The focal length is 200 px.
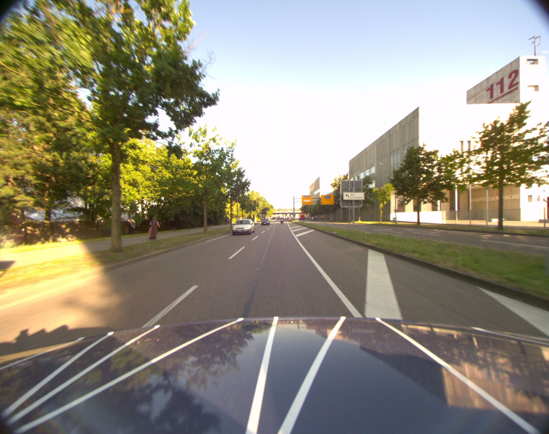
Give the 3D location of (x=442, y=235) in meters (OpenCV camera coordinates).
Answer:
(13.56, 1.46, 15.82)

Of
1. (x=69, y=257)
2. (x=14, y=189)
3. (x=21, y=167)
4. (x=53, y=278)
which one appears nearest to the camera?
(x=53, y=278)

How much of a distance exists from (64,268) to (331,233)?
14.8 metres

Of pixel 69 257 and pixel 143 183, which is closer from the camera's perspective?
pixel 69 257

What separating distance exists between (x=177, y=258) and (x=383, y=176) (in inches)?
2070

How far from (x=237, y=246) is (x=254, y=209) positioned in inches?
1449

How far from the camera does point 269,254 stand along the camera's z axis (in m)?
8.87

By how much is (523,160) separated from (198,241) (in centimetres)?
2372

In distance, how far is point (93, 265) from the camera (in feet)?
22.2

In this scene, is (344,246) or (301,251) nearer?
(301,251)

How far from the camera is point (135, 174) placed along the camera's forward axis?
2006cm

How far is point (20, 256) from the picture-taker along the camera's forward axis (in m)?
8.34

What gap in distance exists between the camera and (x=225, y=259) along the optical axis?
800 cm

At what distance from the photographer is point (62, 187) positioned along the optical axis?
52.9ft

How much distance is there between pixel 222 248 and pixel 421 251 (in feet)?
29.8

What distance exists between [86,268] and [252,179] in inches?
842

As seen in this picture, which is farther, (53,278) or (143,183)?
(143,183)

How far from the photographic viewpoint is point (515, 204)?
36.6 metres

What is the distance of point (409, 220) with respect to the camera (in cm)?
3940

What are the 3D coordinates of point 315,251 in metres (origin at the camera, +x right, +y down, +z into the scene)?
(1.90, 1.60, 9.20)

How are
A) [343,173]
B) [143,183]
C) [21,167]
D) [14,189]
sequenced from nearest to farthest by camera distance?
[21,167] → [14,189] → [143,183] → [343,173]

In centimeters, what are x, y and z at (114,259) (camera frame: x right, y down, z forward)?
(-604, 161, 752)

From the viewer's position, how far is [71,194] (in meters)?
17.5
